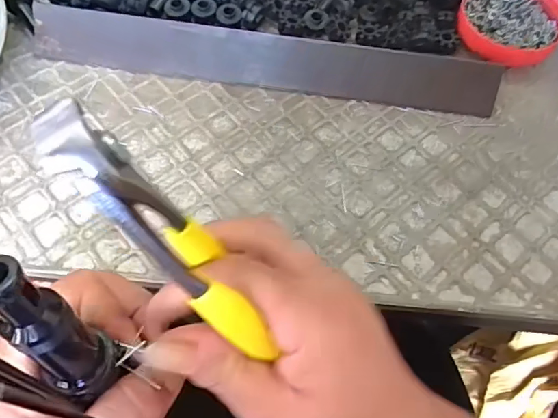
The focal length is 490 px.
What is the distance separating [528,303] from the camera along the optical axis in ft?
0.911

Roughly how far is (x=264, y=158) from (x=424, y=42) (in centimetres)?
15.2

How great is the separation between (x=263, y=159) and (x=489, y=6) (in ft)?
0.754

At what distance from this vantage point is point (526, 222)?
0.306 metres

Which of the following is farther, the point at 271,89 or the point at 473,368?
the point at 473,368

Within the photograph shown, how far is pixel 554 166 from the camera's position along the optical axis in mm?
328

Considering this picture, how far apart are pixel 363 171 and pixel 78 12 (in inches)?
8.82

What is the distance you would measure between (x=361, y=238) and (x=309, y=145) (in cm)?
7.3

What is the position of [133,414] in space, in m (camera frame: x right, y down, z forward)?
(-0.051, 0.072, 0.174)

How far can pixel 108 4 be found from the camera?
35.5 cm

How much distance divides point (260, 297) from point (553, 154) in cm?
26.6

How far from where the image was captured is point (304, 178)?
31.4 cm

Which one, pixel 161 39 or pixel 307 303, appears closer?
pixel 307 303

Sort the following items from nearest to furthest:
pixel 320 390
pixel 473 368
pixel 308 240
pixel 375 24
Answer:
pixel 320 390 → pixel 308 240 → pixel 375 24 → pixel 473 368

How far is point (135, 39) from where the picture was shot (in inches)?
13.75

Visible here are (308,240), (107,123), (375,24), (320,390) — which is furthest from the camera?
(375,24)

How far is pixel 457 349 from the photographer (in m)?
0.965

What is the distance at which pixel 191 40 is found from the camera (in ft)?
1.133

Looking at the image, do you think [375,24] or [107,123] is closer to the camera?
[107,123]

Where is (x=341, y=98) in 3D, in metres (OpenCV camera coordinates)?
(0.045, -0.078, 0.349)

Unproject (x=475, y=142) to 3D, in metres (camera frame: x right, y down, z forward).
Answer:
(0.136, -0.046, 0.335)

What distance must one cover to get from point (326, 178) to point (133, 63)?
16.1 cm

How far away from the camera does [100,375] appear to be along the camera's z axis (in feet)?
0.578
